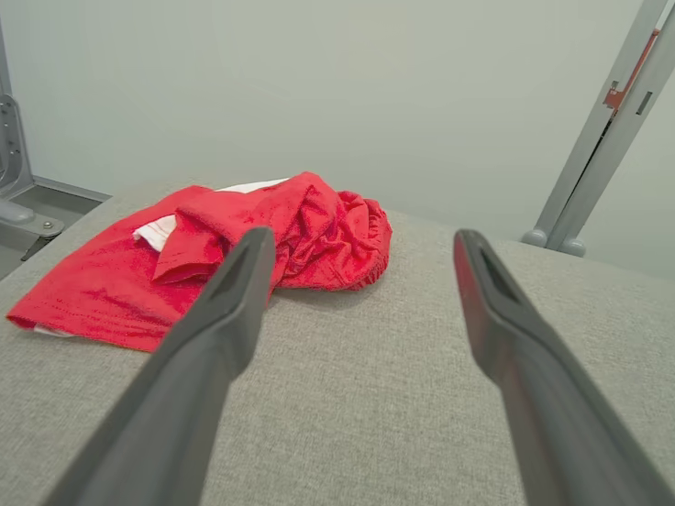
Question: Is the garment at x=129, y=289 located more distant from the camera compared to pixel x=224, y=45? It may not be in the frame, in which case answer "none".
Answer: no

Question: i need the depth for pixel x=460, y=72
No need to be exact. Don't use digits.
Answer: sixty-three centimetres

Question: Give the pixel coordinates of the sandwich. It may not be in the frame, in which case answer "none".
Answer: none

